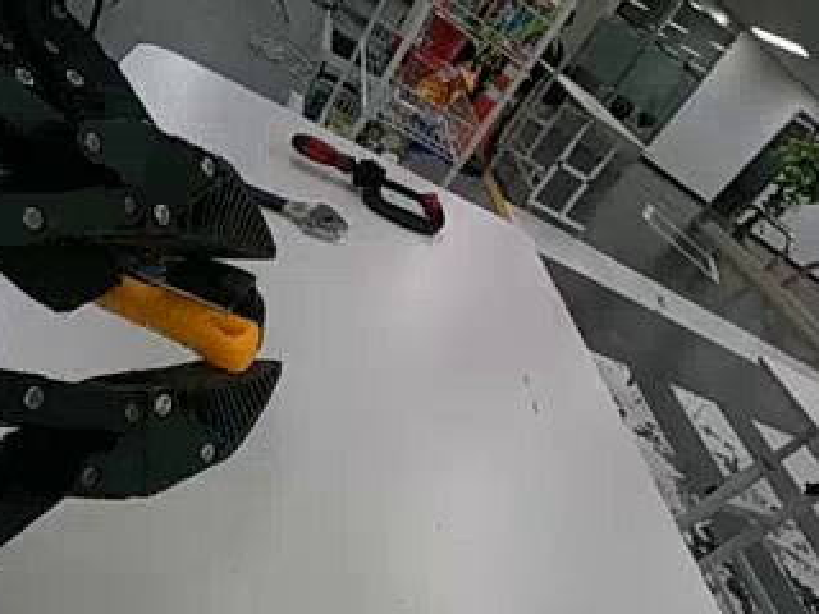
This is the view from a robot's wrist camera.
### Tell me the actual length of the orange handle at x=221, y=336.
4.6 cm

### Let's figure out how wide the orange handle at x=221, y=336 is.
1.3 cm

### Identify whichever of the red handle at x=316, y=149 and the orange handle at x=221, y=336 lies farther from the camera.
The red handle

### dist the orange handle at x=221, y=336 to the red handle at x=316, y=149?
50.5 cm

